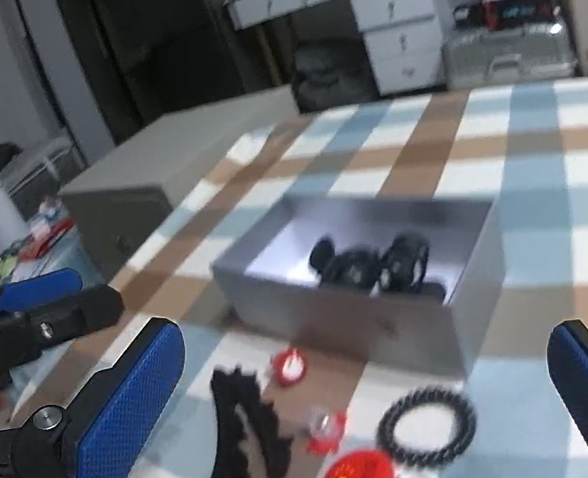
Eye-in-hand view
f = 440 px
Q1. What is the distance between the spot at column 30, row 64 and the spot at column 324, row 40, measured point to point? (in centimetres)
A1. 234.2 cm

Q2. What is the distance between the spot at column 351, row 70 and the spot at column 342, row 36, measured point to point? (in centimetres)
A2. 27.0 cm

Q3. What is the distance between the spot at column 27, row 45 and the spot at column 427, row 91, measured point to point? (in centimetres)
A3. 291.9 cm

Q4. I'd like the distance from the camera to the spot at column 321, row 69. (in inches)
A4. 80.4 in

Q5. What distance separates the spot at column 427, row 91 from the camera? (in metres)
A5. 1.755 m

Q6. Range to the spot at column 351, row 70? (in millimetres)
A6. 1997 mm

